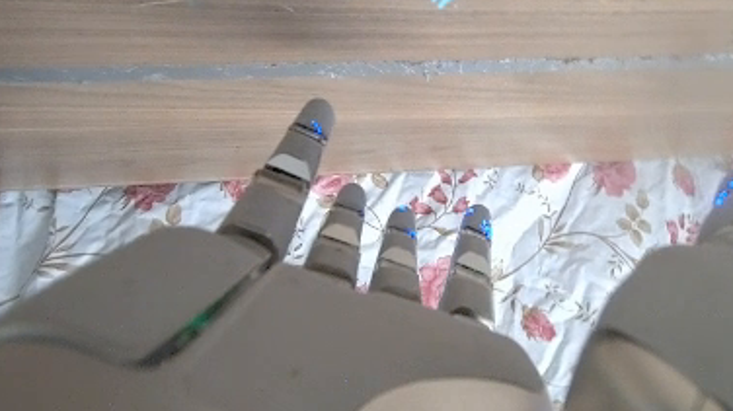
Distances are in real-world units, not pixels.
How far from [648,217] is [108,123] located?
0.570m

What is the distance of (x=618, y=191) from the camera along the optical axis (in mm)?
520

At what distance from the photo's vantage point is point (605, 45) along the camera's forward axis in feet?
0.835

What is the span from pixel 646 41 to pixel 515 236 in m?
0.306

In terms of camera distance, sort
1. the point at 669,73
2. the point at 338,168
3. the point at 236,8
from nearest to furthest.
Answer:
the point at 236,8 < the point at 669,73 < the point at 338,168

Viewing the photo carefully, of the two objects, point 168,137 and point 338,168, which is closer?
point 168,137

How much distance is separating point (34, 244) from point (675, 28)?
0.646 metres

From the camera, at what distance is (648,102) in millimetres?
346

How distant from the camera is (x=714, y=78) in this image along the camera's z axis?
0.302 meters

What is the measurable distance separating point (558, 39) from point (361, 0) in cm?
12.5

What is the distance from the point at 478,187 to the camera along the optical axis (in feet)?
1.748

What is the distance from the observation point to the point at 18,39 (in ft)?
0.842

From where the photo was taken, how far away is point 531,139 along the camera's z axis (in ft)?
1.416

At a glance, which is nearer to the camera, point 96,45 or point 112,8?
point 112,8

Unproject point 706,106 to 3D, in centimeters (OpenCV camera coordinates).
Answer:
(32.2, -8.7, 35.7)

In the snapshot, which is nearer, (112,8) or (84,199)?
(112,8)

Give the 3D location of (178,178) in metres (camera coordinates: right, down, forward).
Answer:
(-0.193, -0.028, 0.513)

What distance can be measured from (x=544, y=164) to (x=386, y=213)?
8.35 inches

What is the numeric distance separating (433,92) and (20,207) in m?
0.495

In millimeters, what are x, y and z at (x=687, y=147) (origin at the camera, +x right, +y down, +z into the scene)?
(402, -68, 479)

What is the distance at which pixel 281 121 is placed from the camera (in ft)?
1.203

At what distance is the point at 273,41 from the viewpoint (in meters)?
0.254

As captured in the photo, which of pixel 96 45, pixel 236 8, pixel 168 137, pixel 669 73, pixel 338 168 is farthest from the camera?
pixel 338 168
